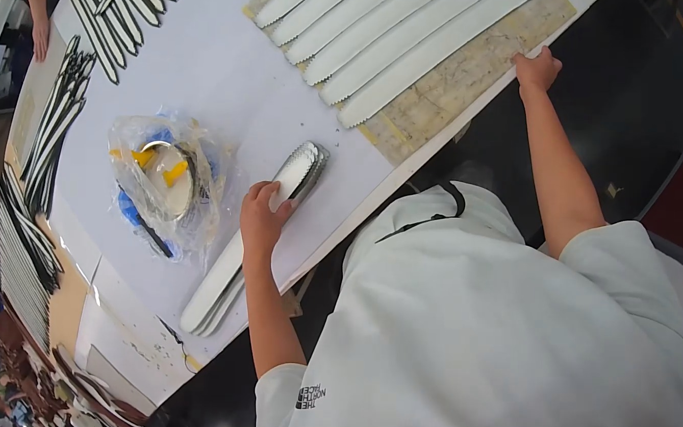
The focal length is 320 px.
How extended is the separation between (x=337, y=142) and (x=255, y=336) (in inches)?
14.72

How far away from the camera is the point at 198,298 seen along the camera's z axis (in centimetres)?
69.7

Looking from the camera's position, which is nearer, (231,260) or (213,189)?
(213,189)

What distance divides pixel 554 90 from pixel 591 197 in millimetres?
1364

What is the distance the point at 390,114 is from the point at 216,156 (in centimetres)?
34.4

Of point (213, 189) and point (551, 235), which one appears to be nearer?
point (551, 235)

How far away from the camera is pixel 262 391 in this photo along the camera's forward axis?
0.39 metres

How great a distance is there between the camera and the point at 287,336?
19.00 inches

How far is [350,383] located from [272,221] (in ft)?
1.12

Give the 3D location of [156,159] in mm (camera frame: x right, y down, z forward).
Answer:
(-407, -112, 594)

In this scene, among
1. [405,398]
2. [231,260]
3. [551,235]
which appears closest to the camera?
[405,398]

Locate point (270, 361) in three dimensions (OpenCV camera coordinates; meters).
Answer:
(-0.116, 0.233, 0.449)

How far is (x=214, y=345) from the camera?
739 mm

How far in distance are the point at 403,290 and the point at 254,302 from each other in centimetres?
25.7

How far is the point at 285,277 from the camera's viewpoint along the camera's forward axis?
2.184 feet

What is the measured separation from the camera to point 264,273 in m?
0.50

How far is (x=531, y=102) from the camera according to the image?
0.41 meters

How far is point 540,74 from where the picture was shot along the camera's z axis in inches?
16.20

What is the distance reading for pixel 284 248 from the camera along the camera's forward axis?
65.3 centimetres

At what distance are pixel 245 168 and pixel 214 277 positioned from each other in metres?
0.27

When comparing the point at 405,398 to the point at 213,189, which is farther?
the point at 213,189

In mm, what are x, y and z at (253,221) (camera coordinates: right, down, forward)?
(-147, 14, 512)

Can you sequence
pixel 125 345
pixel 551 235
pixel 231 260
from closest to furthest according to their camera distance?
pixel 551 235, pixel 231 260, pixel 125 345
